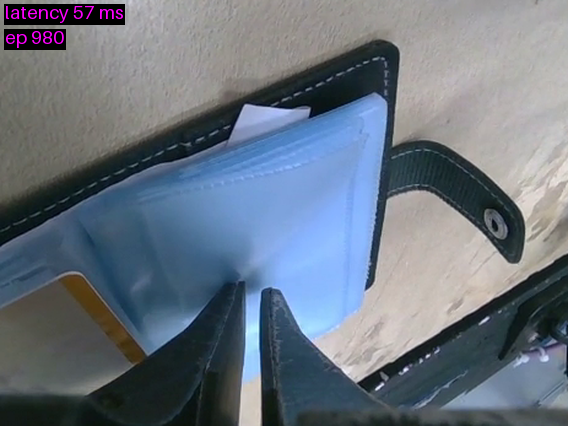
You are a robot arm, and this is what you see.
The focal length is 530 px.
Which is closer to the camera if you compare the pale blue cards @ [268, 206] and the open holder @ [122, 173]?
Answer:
Of the pale blue cards @ [268, 206] and the open holder @ [122, 173], the shallower in depth is the open holder.
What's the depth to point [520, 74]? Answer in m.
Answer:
Point [520, 74] appears at a camera distance of 0.176 m.
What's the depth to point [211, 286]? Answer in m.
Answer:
Point [211, 286] appears at a camera distance of 0.136 m.
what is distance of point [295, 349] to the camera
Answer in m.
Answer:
The image puts point [295, 349] at a depth of 0.096 m.
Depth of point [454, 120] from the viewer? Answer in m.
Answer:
From the look of it, point [454, 120] is 0.171 m from the camera.
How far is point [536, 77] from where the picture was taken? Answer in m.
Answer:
Point [536, 77] sits 0.184 m from the camera.
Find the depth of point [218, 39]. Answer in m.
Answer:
The camera's distance to point [218, 39] comes out to 0.102 m.
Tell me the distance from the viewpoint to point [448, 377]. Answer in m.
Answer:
Seen from the camera, point [448, 377] lies at a depth of 0.380 m.
